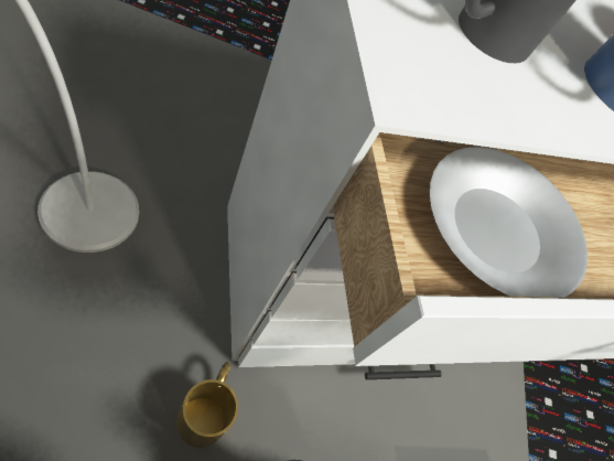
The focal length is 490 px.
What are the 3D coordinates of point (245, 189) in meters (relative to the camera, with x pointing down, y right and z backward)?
(-0.058, -0.087, -0.700)

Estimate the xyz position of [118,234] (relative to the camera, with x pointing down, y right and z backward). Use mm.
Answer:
(6, -284, -746)

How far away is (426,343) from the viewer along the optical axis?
11.66 inches

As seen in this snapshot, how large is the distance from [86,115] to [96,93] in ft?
0.181

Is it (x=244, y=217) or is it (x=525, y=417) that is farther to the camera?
(x=525, y=417)

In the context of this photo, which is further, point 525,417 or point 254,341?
point 525,417

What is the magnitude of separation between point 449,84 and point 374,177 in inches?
3.59

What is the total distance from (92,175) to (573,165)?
673 mm

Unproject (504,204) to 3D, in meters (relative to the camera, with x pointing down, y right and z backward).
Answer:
(-0.023, 0.177, -0.441)

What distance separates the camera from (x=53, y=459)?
59.7cm

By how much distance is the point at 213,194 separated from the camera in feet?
2.799

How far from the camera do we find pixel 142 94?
91.7cm

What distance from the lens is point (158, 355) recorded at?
0.693 meters

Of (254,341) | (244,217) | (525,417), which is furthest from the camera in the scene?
(525,417)

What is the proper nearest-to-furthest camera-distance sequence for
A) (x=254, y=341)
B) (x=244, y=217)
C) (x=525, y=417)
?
(x=254, y=341) → (x=244, y=217) → (x=525, y=417)

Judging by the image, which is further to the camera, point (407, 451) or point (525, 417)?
point (525, 417)

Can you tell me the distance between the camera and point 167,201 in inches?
32.27

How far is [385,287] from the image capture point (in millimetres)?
297

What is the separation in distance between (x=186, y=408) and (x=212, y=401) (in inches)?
1.36

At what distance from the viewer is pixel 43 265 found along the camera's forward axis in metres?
0.708

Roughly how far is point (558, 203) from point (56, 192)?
67.9cm

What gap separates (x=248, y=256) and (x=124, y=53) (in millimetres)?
555

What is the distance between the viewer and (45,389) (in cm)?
63.1
